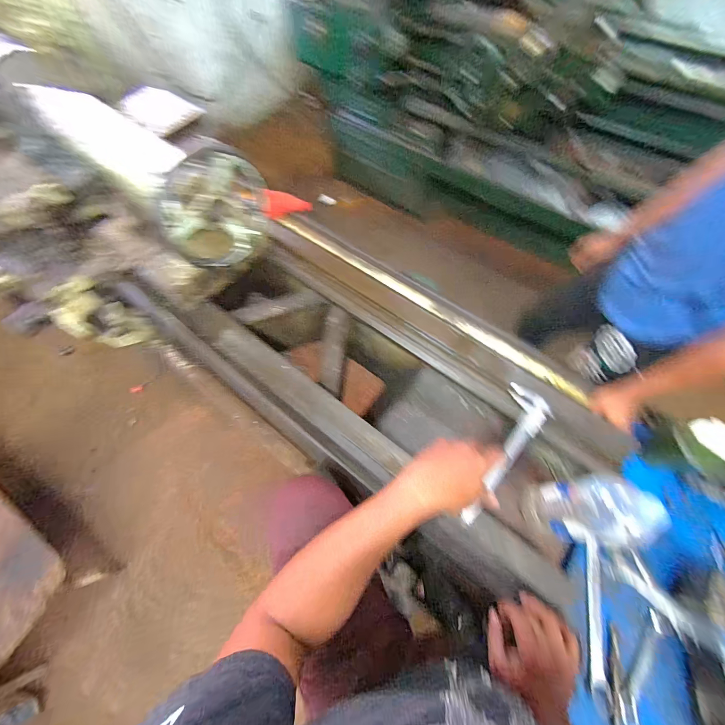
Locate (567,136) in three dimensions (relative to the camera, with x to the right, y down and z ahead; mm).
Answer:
(914, -1006, 1382)

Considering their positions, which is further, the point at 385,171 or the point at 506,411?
the point at 385,171

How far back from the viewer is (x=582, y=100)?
1.267 metres

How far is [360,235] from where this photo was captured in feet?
7.508

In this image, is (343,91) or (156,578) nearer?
(156,578)

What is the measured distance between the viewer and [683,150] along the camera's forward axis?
3.634 ft

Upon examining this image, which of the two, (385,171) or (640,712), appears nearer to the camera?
(640,712)

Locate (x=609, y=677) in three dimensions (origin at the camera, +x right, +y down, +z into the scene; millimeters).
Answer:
(449, 573, 565)

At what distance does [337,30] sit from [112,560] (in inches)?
99.37

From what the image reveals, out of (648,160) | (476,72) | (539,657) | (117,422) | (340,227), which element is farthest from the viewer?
(340,227)

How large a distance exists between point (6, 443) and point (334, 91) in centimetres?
232.8

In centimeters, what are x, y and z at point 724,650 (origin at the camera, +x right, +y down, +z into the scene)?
(64.5, 51.4, 55.4)

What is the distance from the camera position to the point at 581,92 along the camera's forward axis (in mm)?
1252

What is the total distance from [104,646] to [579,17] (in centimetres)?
290.3

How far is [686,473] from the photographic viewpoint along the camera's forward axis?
67.3 cm

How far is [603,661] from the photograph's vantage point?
0.574 meters

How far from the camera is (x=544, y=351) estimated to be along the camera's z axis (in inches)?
39.96

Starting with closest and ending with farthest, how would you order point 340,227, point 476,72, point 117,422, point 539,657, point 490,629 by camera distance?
point 539,657, point 490,629, point 476,72, point 117,422, point 340,227

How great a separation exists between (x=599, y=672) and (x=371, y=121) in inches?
89.56

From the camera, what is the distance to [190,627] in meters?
1.223

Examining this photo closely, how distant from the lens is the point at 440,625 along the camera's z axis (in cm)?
77.5

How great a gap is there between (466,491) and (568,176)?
1.735 meters

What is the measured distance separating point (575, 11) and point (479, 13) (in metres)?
0.352
